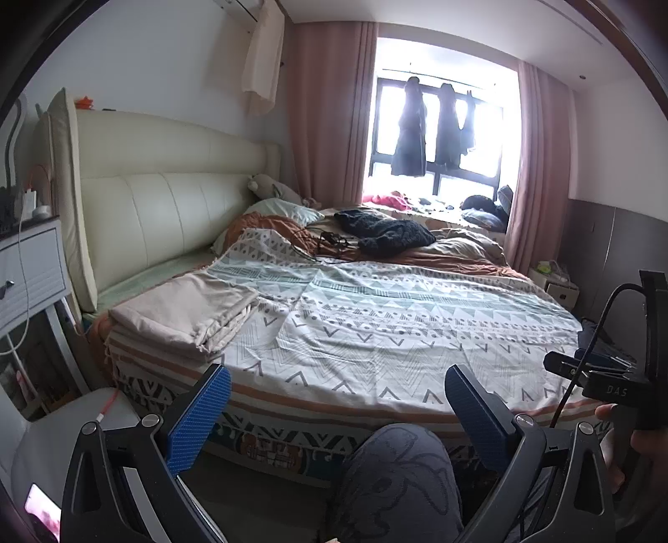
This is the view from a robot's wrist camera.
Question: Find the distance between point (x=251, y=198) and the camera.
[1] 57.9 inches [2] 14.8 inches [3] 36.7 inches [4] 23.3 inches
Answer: 1

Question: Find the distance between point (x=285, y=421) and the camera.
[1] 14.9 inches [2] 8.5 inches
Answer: 1

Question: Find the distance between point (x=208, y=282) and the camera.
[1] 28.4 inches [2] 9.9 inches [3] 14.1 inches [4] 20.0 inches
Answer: 1

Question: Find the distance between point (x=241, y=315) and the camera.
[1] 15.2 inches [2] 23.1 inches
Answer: 2

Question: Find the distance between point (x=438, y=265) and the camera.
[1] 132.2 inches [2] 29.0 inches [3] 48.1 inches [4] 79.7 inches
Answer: 3

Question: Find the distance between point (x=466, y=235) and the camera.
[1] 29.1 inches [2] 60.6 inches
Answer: 2

